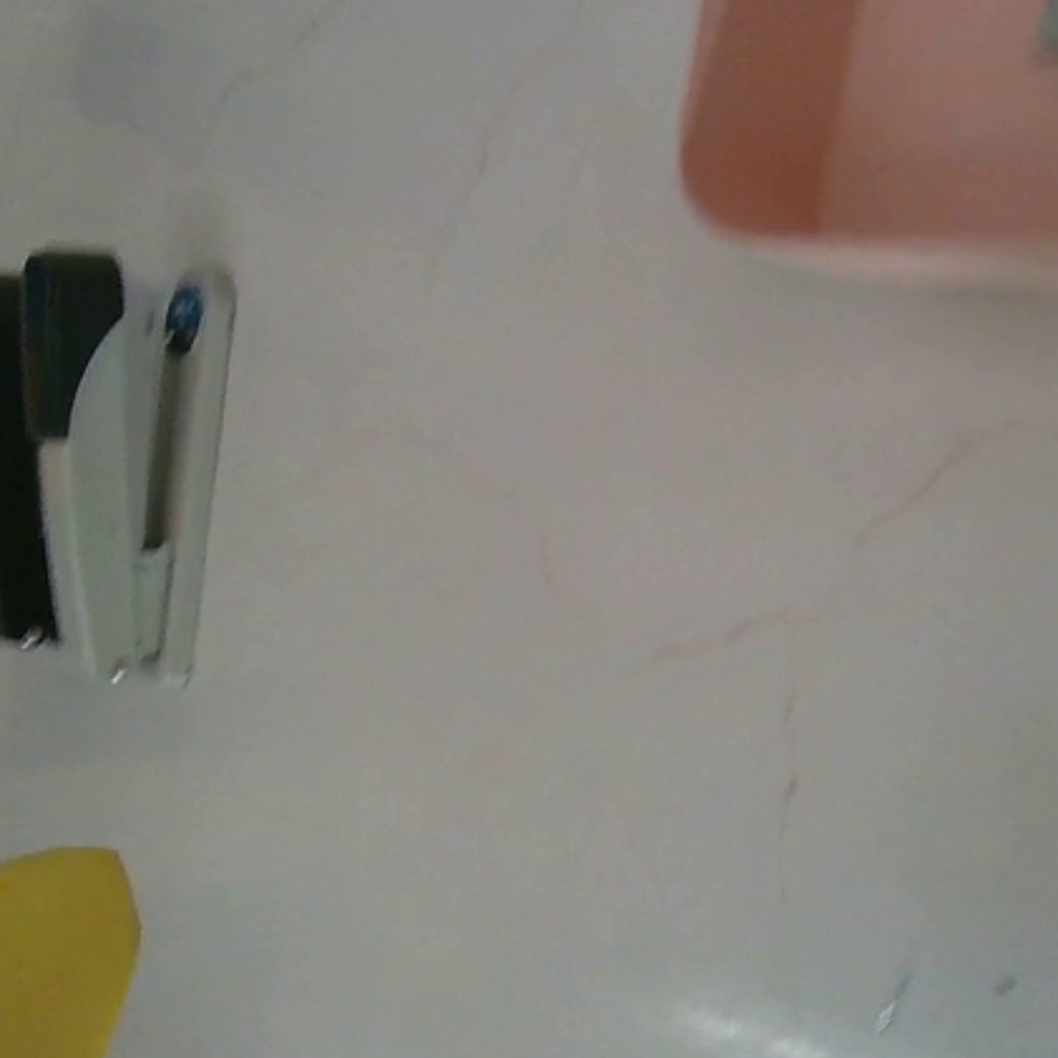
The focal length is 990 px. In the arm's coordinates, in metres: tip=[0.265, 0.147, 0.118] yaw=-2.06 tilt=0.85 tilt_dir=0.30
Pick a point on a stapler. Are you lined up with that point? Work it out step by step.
Stapler: pixel (91, 471)
Going straight down, the gripper lands at: (997, 779)
Offset right in the picture ≈ -0.282 m
Offset up in the picture ≈ 0.081 m
Picture right, in the arm's axes = (cos(yaw), sin(yaw)) = (cos(-2.06), sin(-2.06)) = (-0.470, -0.883)
Picture up, in the arm's axes = (-sin(yaw), cos(yaw)) = (0.883, -0.470)
Move = offset right × picture right + offset up × picture up = -0.282 × (-0.470, -0.883) + 0.081 × (0.883, -0.470) = (0.204, 0.211) m
Target = tip + move = (0.265, 0.147) + (0.204, 0.211) = (0.469, 0.358) m
Length of the move = √(0.204² + 0.211²) = 0.293 m
Lined up (within 0.02 m)? 0.293 ≥ 0.02, so no
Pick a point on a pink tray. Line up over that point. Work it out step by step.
Pink tray: pixel (938, 172)
Going straight down, the gripper lands at: (997, 779)
Offset right in the picture ≈ -0.006 m
Offset up in the picture ≈ 0.116 m
Picture right, in the arm's axes = (cos(yaw), sin(yaw)) = (cos(-2.06), sin(-2.06)) = (-0.470, -0.883)
Picture up, in the arm's axes = (-sin(yaw), cos(yaw)) = (0.883, -0.470)
Move = offset right × picture right + offset up × picture up = -0.006 × (-0.470, -0.883) + 0.116 × (0.883, -0.470) = (0.105, -0.049) m
Target = tip + move = (0.265, 0.147) + (0.105, -0.049) = (0.370, 0.098) m
Length of the move = √(0.105² + (-0.049)²) = 0.116 m
Lined up before moving (within 0.02 m)? 0.116 ≥ 0.02, so no
